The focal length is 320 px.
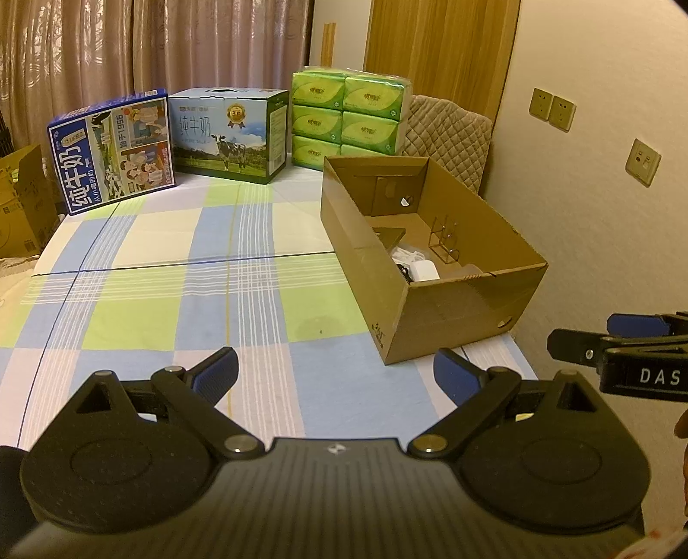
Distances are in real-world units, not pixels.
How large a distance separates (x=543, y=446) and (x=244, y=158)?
722mm

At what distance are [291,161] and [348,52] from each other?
0.421 m

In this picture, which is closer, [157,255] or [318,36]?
[157,255]

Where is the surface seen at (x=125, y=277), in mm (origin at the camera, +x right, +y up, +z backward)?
(-350, 2, -432)

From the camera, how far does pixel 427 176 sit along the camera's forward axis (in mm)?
595

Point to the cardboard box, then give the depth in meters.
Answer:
(457, 309), 0.341 meters

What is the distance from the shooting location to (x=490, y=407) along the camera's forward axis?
73mm

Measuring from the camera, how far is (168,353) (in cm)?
34.8

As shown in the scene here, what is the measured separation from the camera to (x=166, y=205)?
593 millimetres

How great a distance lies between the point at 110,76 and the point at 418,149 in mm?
1511

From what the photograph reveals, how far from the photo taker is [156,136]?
55.0cm

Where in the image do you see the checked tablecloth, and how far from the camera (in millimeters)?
(192, 275), 457 millimeters

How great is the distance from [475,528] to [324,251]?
1.666ft

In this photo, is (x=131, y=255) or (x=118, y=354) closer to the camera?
(x=118, y=354)

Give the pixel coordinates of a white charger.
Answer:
(423, 272)

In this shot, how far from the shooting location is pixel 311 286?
470 millimetres

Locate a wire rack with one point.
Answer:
[445,240]

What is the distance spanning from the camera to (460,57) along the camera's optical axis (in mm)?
749

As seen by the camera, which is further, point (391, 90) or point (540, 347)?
point (540, 347)

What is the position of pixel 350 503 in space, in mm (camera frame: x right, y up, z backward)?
(1, -38, -45)

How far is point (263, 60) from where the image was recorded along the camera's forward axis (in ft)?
4.075
